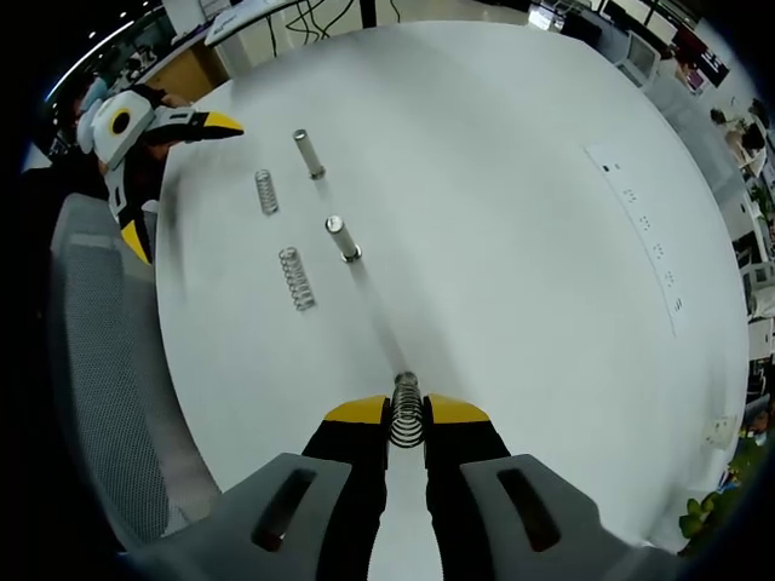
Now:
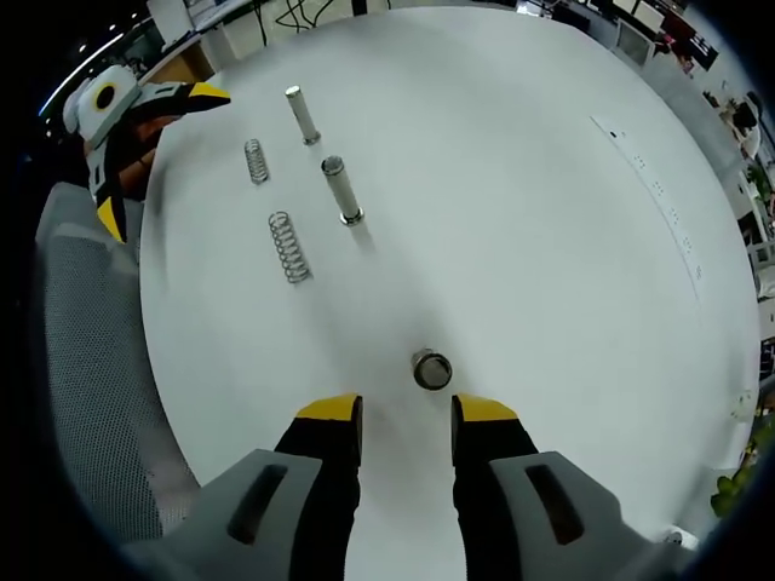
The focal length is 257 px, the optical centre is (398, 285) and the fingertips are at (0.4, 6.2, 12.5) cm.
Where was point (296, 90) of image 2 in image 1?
[302, 136]
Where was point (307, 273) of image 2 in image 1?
[313, 301]
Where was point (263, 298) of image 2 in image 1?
[274, 320]
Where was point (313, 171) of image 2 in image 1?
[317, 207]
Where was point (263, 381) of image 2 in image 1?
[275, 392]
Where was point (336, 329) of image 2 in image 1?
[338, 351]
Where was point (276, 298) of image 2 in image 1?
[285, 321]
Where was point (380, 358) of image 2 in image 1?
[377, 377]
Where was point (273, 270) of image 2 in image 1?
[282, 296]
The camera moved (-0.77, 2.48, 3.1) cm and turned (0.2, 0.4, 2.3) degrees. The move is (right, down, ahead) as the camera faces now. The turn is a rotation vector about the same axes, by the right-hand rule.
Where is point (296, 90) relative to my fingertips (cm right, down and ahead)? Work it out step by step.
In image 1: (302, 136)
Lens distortion: too large to triangulate
Depth by eye ≈ 13.7 cm
Right of the camera ≈ -7.5 cm
Down from the camera ≈ -14.3 cm
Offset = (right, down, depth) − fingertips = (-7.5, -14.3, 13.7) − (0.4, 6.2, 12.5) = (-7.9, -20.5, 1.2) cm
If I closed now, would that point be between the fingertips? no
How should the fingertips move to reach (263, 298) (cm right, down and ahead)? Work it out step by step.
In image 1: (274, 320)
Lens distortion: too large to triangulate
Depth by eye ≈ 15.9 cm
Right of the camera ≈ -9.3 cm
Down from the camera ≈ 0.9 cm
Offset = (right, down, depth) − fingertips = (-9.3, 0.9, 15.9) − (0.4, 6.2, 12.5) = (-9.7, -5.3, 3.4) cm
If I closed now, would that point be between the fingertips? no
